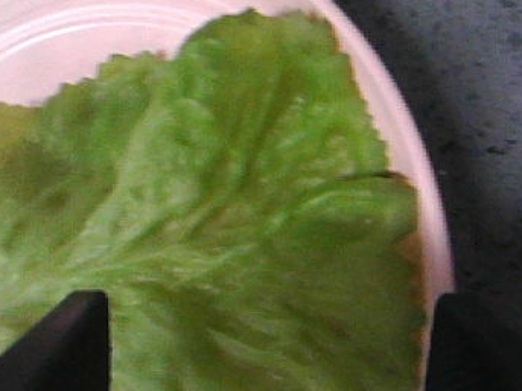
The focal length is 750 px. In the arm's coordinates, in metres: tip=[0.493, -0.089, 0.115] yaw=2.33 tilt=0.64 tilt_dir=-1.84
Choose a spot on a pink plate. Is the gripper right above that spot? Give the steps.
Pink plate: pixel (15, 12)
Going straight down, the gripper lands at: (327, 337)
Gap right in the image ≈ -0.091 m
Gap up in the image ≈ 0.081 m
Image right, in the arm's axes = (cos(yaw), sin(yaw)) = (cos(2.33), sin(2.33)) = (-0.688, 0.725)
Image up, in the arm's axes = (-sin(yaw), cos(yaw)) = (-0.725, -0.688)
Move = gap right × image right + gap up × image up = -0.091 × (-0.688, 0.725) + 0.081 × (-0.725, -0.688) = (0.004, -0.122) m
Target = tip + move = (0.493, -0.089) + (0.004, -0.122) = (0.497, -0.211) m
Length of the move = √(0.004² + (-0.122)²) = 0.122 m
Lined up (within 0.02 m)? 0.122 ≥ 0.02, so no
